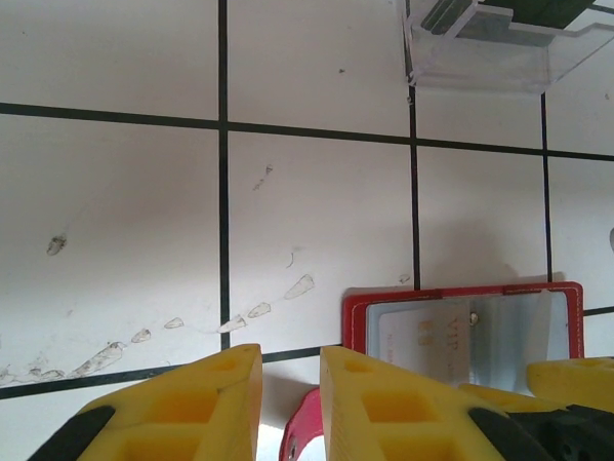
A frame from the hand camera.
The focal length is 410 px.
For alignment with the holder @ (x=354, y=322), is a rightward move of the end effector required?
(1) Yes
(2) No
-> (1) Yes
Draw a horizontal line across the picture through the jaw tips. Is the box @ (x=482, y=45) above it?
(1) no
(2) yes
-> (2) yes
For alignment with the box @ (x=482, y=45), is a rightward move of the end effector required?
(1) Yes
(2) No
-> (1) Yes
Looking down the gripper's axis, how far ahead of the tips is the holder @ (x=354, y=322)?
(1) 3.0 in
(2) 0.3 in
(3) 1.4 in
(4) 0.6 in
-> (1) 3.0 in
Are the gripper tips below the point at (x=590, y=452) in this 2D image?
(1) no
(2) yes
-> (1) no
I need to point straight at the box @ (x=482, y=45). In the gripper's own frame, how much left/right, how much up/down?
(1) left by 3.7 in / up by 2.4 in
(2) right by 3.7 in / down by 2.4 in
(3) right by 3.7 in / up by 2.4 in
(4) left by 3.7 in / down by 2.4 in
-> (3) right by 3.7 in / up by 2.4 in
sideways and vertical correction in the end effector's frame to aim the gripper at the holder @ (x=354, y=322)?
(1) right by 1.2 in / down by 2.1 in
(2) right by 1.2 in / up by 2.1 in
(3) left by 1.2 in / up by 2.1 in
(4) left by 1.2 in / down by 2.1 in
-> (1) right by 1.2 in / down by 2.1 in
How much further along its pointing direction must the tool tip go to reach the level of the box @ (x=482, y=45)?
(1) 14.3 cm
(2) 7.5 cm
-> (1) 14.3 cm
